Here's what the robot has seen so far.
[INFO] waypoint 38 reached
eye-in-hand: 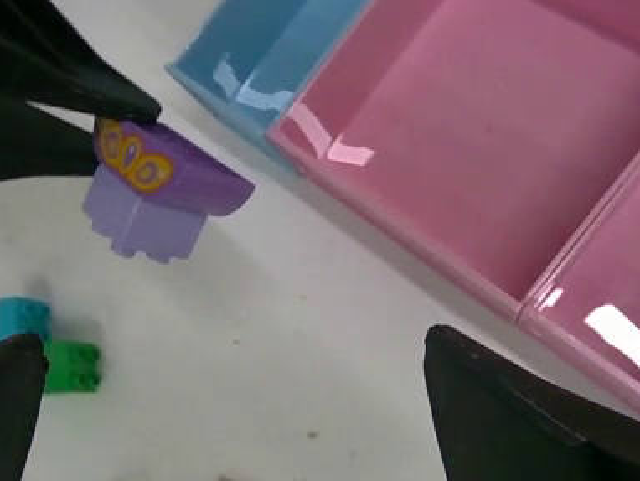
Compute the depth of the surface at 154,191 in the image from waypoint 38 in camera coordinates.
The distance from the camera to the surface at 154,191 in the image from waypoint 38 is 22.1 cm.
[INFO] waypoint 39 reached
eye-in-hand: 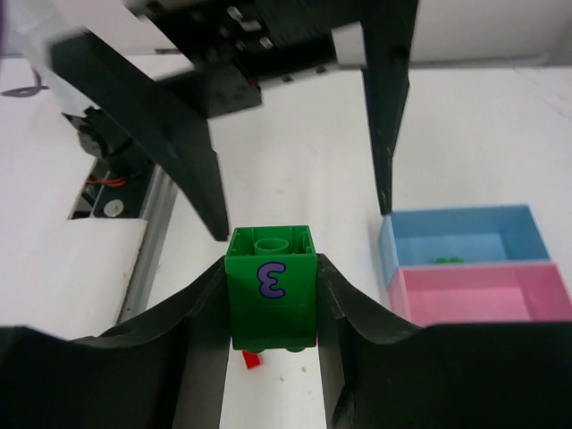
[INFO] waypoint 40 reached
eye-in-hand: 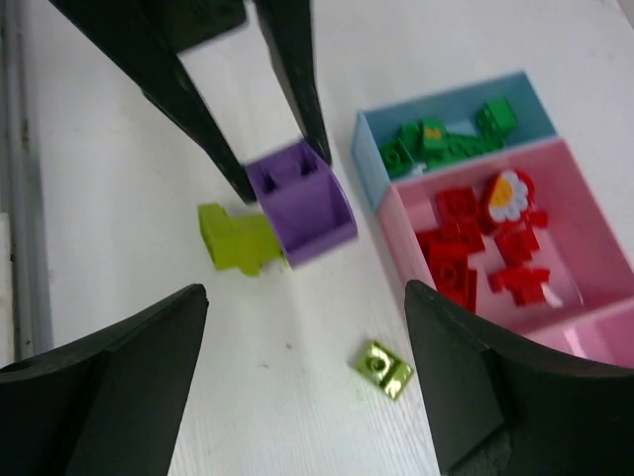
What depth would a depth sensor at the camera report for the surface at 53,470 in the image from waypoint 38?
The surface at 53,470 in the image from waypoint 38 sits 40.3 cm from the camera.
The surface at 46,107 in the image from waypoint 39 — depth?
The depth of the surface at 46,107 in the image from waypoint 39 is 67.7 cm.
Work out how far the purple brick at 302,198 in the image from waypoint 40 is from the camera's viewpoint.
The distance from the camera to the purple brick at 302,198 in the image from waypoint 40 is 15.7 cm.
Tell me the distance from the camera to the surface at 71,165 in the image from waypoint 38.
The surface at 71,165 in the image from waypoint 38 is at a depth of 23.1 cm.
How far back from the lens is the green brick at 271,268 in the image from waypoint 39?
The distance from the camera to the green brick at 271,268 in the image from waypoint 39 is 12.5 cm.
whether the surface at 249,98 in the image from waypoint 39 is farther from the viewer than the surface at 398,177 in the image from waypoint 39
No
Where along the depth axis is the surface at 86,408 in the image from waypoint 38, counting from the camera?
From the look of it, the surface at 86,408 in the image from waypoint 38 is 40.7 cm from the camera.
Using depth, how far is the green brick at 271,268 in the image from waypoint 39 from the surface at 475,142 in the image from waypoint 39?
As the crow flies, the green brick at 271,268 in the image from waypoint 39 to the surface at 475,142 in the image from waypoint 39 is 54.3 cm.
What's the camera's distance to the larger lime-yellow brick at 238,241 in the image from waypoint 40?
The camera sees the larger lime-yellow brick at 238,241 in the image from waypoint 40 at a depth of 32.4 cm.
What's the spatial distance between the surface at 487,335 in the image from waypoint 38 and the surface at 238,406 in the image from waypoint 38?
Going straight from the surface at 487,335 in the image from waypoint 38 to the surface at 238,406 in the image from waypoint 38 covers 14.6 cm.
